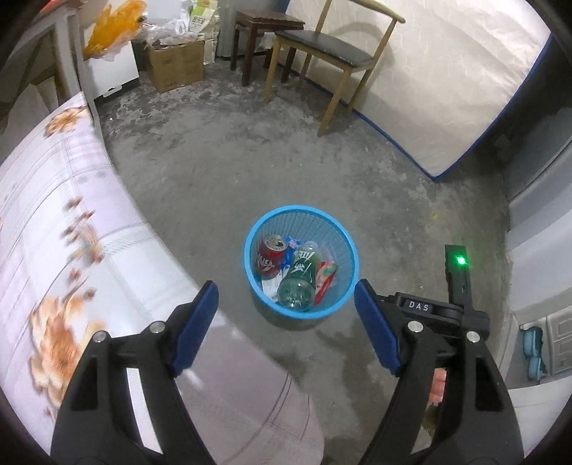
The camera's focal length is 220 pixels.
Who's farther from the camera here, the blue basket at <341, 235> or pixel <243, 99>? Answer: Pixel <243, 99>.
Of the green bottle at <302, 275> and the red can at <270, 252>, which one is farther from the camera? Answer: The red can.
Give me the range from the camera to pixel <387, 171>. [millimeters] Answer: About 982 mm.
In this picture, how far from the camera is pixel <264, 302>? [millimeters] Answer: About 390 mm.
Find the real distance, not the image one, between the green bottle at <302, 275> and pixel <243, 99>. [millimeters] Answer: About 994 mm.
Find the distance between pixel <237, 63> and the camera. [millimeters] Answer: About 1195 mm.
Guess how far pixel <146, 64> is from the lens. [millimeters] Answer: About 847 mm.
